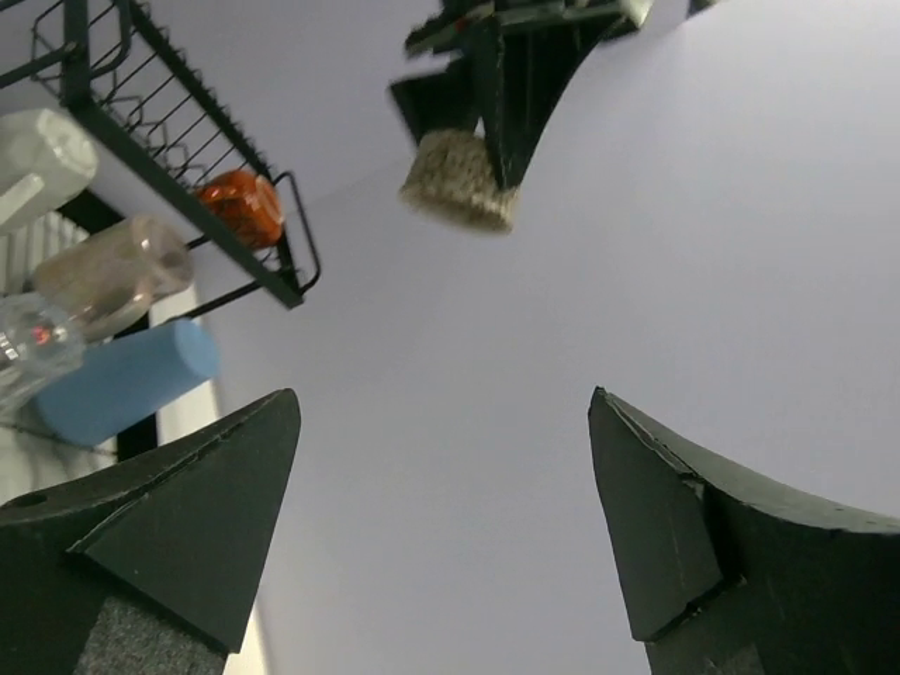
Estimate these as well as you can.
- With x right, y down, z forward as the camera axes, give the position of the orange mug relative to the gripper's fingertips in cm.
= (-20.3, -14.9, 36.8)
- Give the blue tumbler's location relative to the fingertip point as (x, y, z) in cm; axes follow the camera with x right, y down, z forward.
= (-27.6, 1.5, 32.4)
